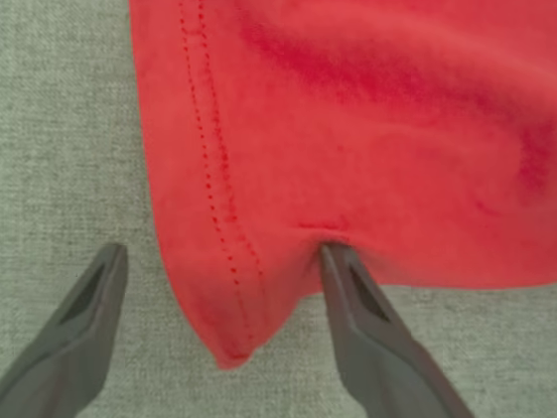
What's the depth to pixel (249, 225) in cm? Reply in plain English. Pixel (249, 225) sits about 10.8 centimeters away.
Camera-to-pixel (534, 0) range in cm? Reply in plain English. Its depth is about 12.9 centimeters.
Checking: how far is pixel (32, 101) from my camera right now in cm? Reply in plain English. Looks like 11.3 centimeters.
How far away from the viewer does pixel (115, 134) sit in cm? Reply in plain English. I'd estimate 11.5 centimeters.
I'd like the distance from the camera to pixel (243, 50). Give it in cm. Reply in plain English. Around 11.8 centimeters.
